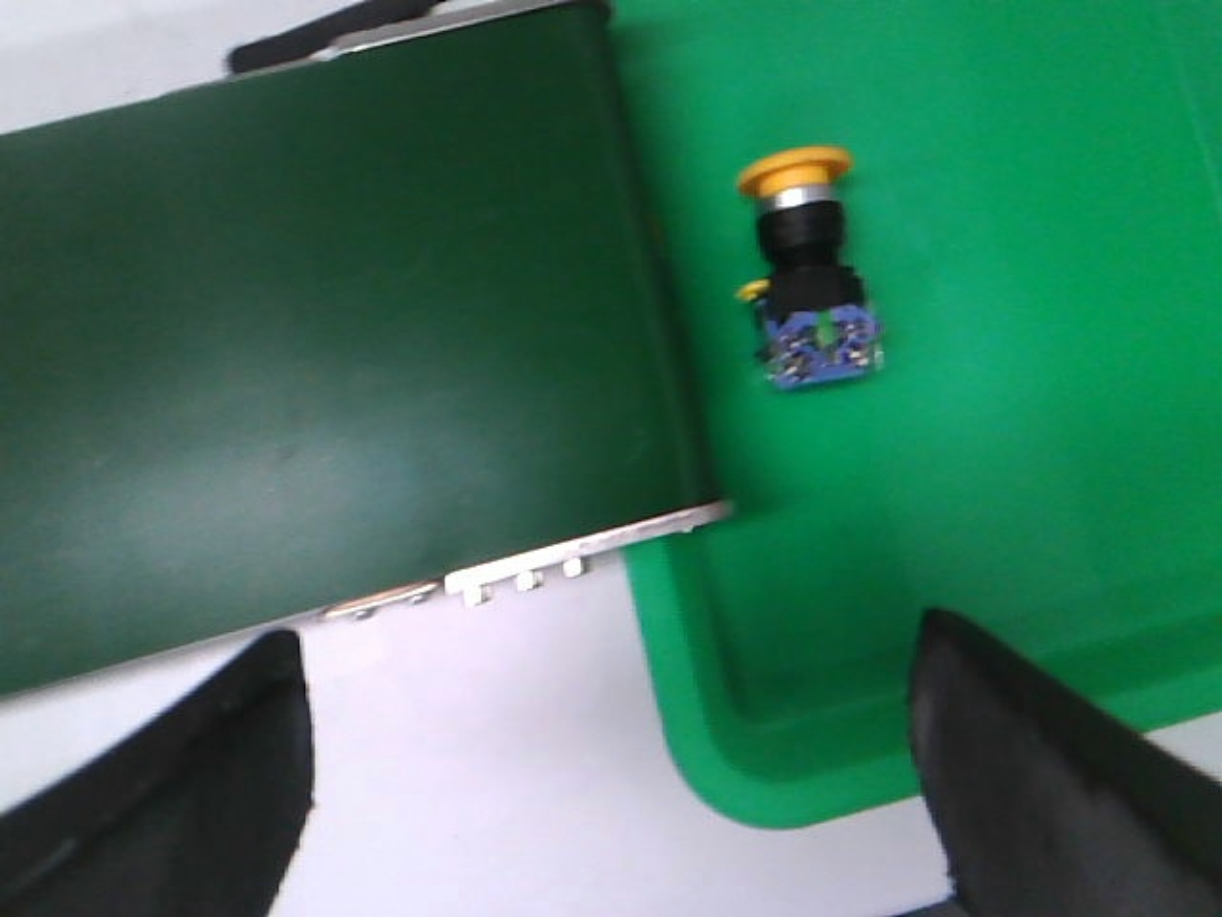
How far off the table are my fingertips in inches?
I'd estimate 8.1 in.
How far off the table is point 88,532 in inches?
It's 2.6 in up.
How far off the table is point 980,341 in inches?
It's 0.0 in up.
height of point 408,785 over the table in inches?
It's 0.0 in up.
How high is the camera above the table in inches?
It's 12.8 in up.
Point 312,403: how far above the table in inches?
It's 2.6 in up.
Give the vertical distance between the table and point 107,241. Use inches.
It's 2.6 in up.
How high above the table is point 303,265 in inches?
Its height is 2.6 in.
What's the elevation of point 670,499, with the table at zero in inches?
It's 2.6 in up.
